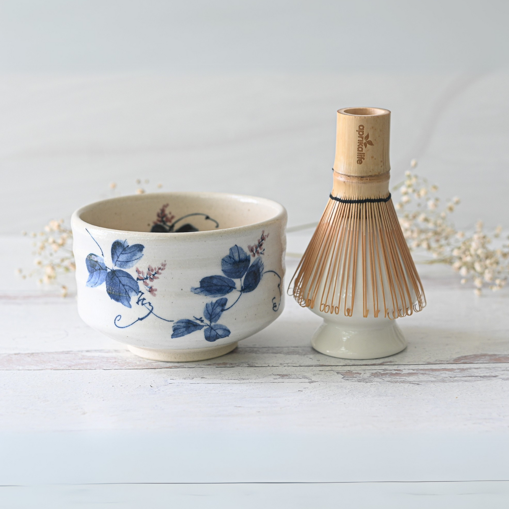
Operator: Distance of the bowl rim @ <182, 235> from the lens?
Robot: 53.5 centimetres
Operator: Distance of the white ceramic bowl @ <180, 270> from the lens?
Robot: 53.9 centimetres
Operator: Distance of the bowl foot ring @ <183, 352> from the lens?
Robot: 57.4 centimetres
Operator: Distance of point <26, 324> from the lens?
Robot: 65.3 centimetres
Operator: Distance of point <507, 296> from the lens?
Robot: 70.4 centimetres
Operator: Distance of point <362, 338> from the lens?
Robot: 58.3 centimetres
